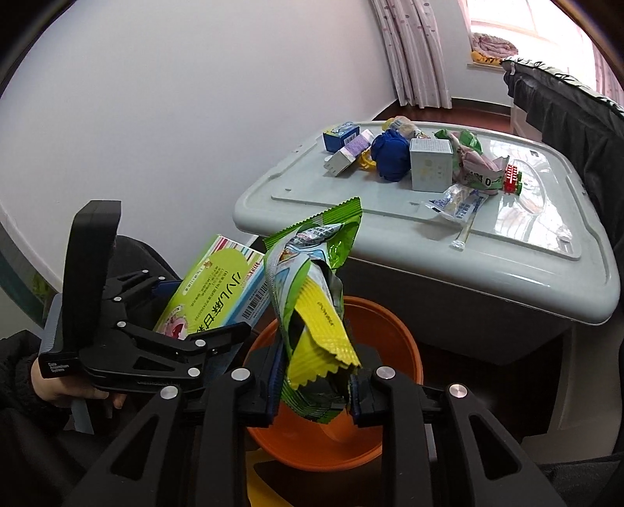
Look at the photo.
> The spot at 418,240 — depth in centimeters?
24.7 centimetres
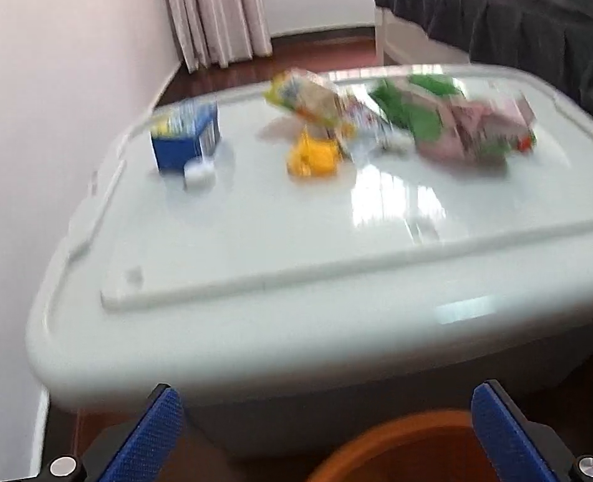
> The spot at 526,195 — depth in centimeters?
29.2 centimetres
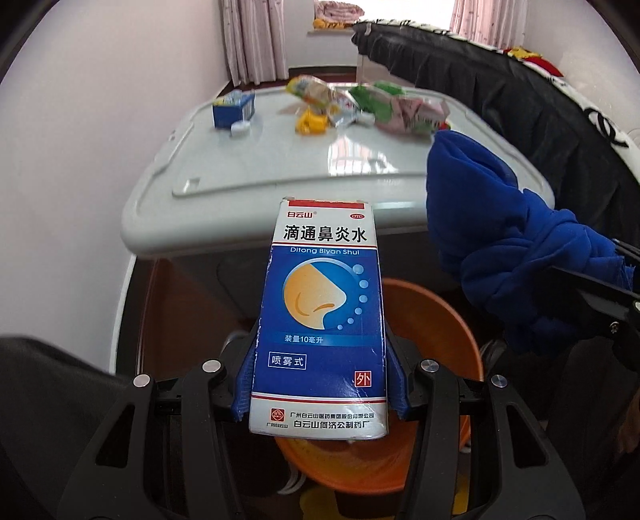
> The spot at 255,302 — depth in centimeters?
42.7 centimetres
